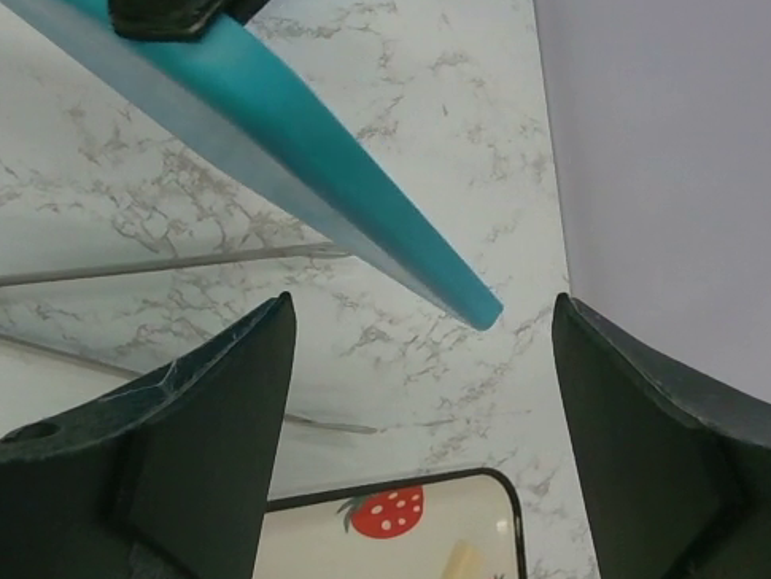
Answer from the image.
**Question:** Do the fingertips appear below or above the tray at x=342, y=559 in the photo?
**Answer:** Above.

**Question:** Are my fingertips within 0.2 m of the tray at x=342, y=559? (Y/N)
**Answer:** N.

